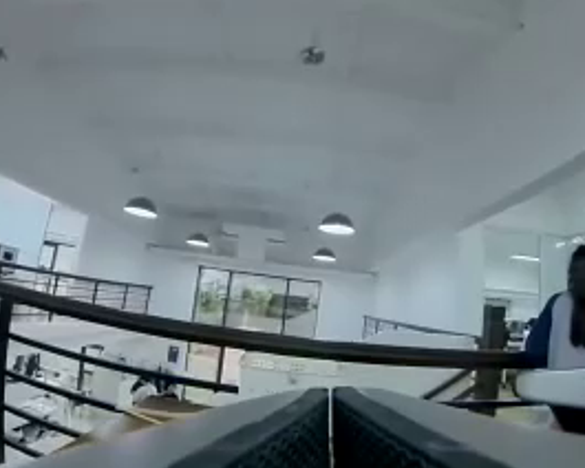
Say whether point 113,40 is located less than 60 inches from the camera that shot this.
nope
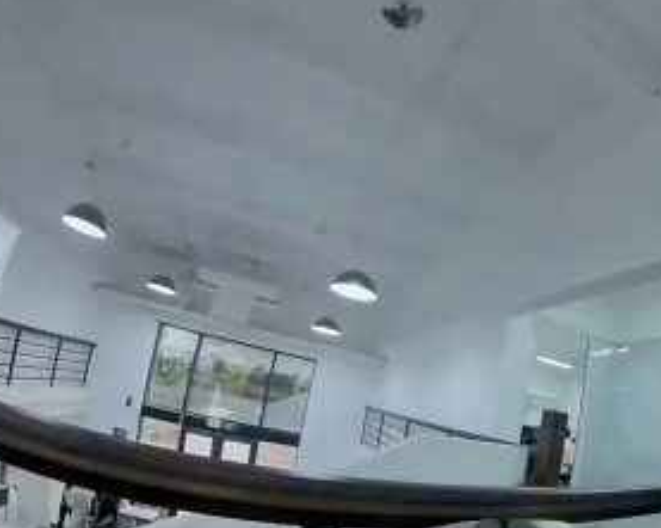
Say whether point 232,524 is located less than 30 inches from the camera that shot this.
yep
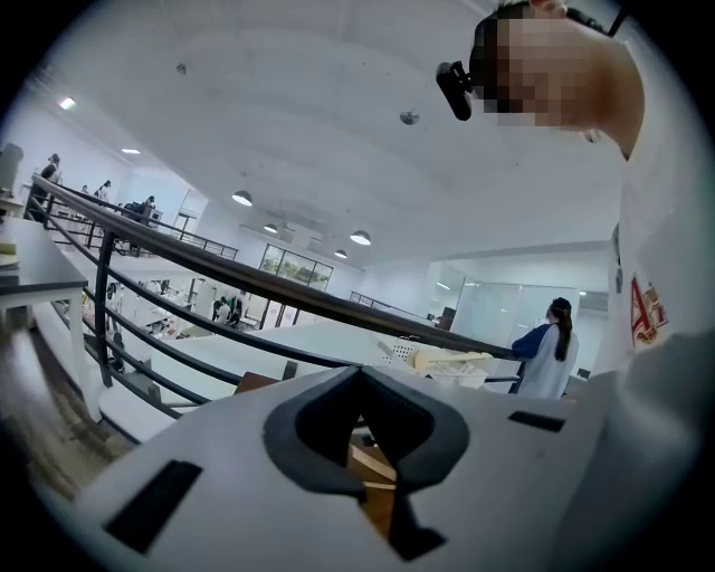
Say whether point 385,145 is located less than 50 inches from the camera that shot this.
nope
